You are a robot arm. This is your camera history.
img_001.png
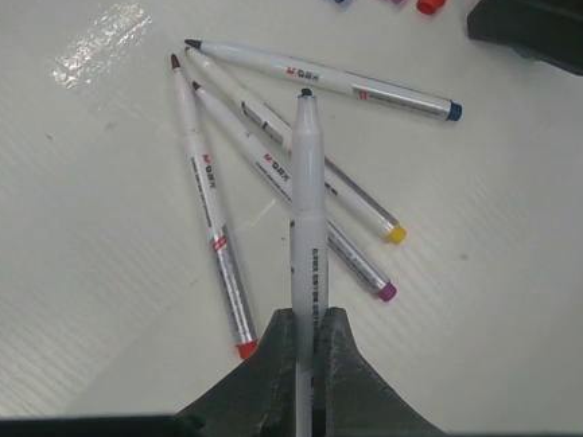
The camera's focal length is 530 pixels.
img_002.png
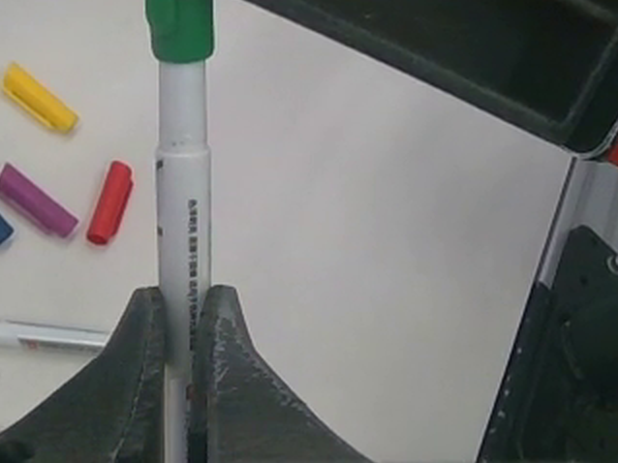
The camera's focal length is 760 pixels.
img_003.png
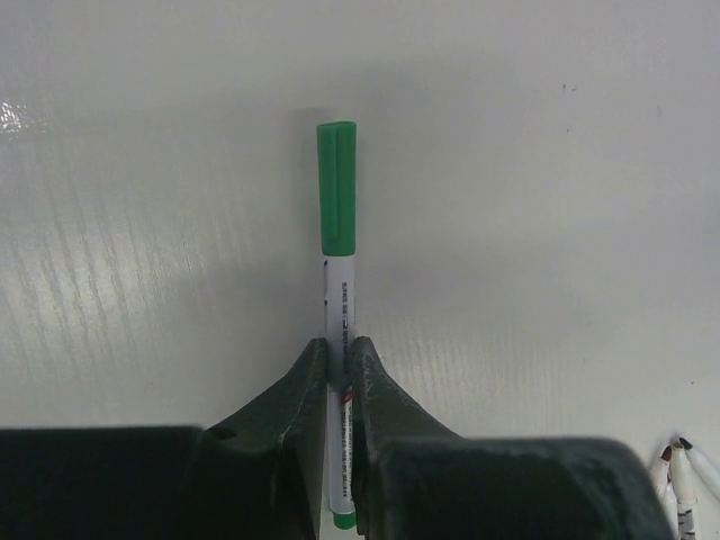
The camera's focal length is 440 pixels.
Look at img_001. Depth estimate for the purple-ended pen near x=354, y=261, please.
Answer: 0.24 m
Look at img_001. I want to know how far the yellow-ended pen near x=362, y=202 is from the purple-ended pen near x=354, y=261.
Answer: 0.03 m
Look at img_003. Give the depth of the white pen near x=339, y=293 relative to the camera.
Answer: 0.14 m
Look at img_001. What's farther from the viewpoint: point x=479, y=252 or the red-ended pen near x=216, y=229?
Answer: point x=479, y=252
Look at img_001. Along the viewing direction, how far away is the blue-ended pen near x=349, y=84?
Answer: 0.24 m
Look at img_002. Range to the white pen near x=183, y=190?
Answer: 0.13 m
